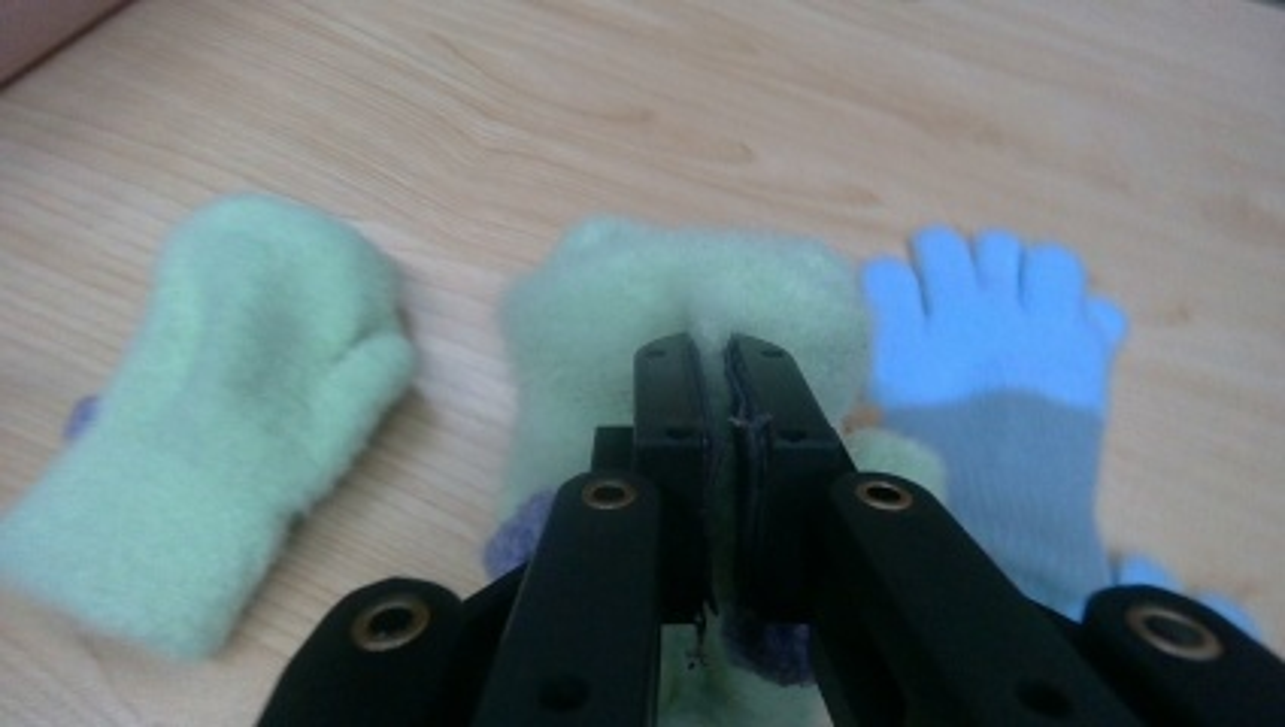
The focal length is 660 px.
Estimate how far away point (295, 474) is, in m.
0.16
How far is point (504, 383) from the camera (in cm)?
19.4
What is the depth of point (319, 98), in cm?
24.4
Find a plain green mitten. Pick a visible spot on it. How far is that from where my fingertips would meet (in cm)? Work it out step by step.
Where the fingertips would meet: at (693, 401), depth ≈ 11.2 cm
Plain green mitten: at (265, 371), depth ≈ 16.1 cm
Forward = object depth − fingertip depth = 16.1 − 11.2 = 4.9 cm
Right of the fingertips ≈ -10.1 cm
Down from the fingertips ≈ -0.4 cm
Distance = √(forward² + right² + down²) = √(4.9² + (-10.1)² + (-0.4)²) = 11.2 cm
